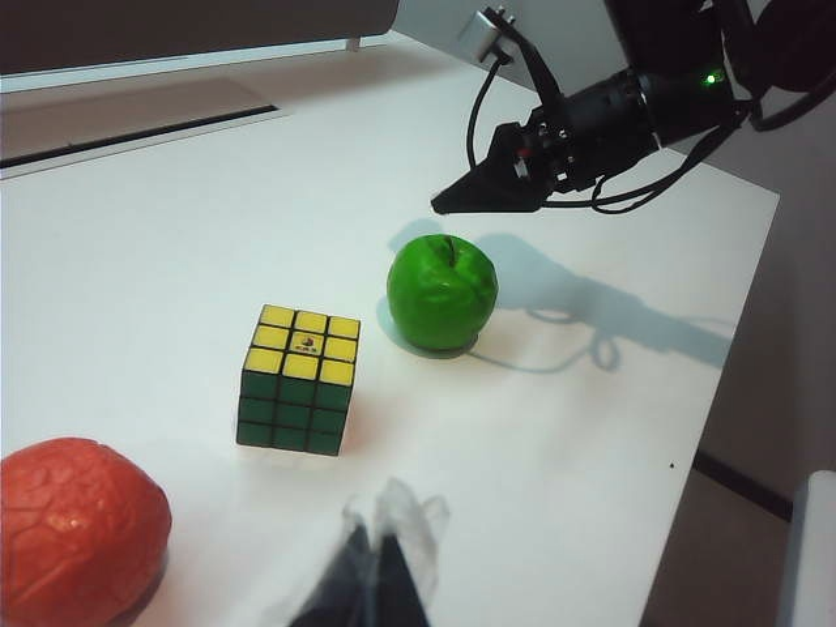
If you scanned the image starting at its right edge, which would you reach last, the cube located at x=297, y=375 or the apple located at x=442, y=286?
the cube
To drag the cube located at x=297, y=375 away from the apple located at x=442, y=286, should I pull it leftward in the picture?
yes
